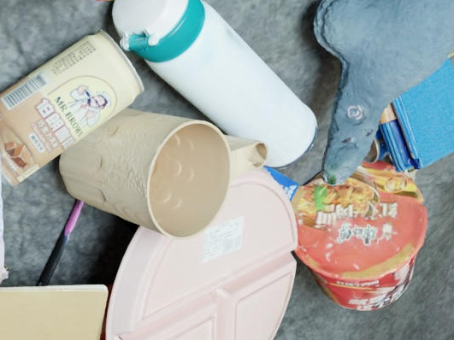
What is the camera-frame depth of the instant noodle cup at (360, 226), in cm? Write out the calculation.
Edges: (364, 162), (363, 310)
Physical span across the view ≈ 15.2 cm
Span in the image = √((364 − 363)² + (310 − 162)²) = 148 px
Focal length ≈ 780 px
Distance from the camera = focal length × physical span ÷ span in the image = 780 × 15.2 ÷ 148 = 80.1 cm
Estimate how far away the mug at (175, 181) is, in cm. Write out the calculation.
Edges: (61, 153), (217, 215)
Physical span across the view ≈ 12.6 cm
Span in the image = √((217 − 61)² + (215 − 153)²) = 168 px
Distance from the camera = focal length × physical span ÷ span in the image = 780 × 12.6 ÷ 168 = 58.5 cm
